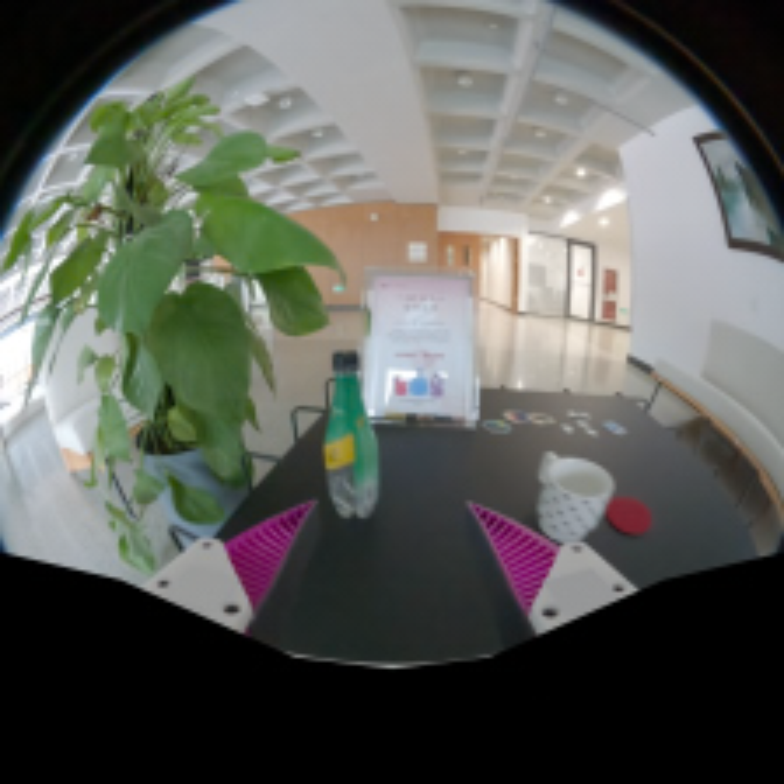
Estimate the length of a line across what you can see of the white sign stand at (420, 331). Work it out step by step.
Actual span ~ 30.0 cm
Edge pixels: (420, 274), (420, 414)
Span in the image = 414 - 274 = 140 px
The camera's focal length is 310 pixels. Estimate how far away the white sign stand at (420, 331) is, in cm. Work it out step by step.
Distance = focal length * actual span / span in the image = 310 * 30.0 / 140 = 66.4 cm
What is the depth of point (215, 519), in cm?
47.2
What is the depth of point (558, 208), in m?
5.627
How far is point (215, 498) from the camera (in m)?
0.476
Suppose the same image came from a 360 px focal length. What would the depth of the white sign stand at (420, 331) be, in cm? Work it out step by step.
Distance = focal length * actual span / span in the image = 360 * 30.0 / 140 = 77.1 cm
